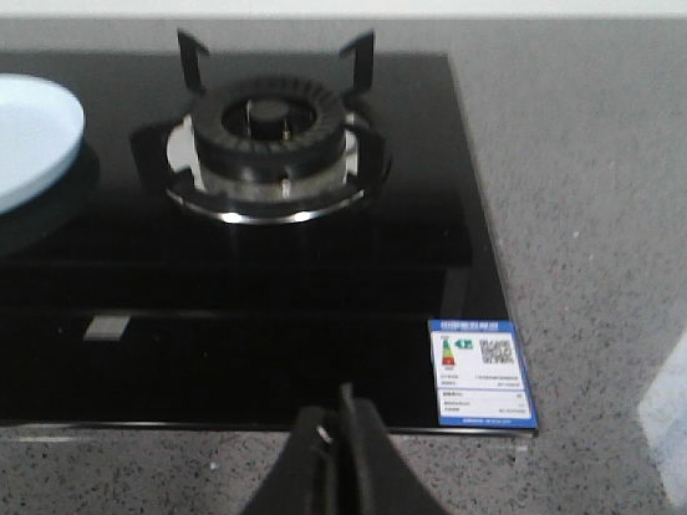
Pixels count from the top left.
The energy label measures 4.7 cm across.
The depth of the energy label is 31.2 cm.
